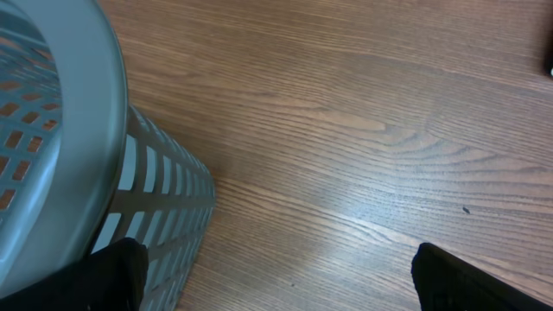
Q: Left or right of the gripper: the grey basket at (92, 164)? Answer in a sentence.
A: To center on the grey basket, the arm must translate left.
Q: wrist camera vertical offset from the tool axis to the grey basket
(in centimetres) Answer in a sentence.
A: According to the wrist camera, the grey basket sits relative to the claw's center line at 3.5 cm up.
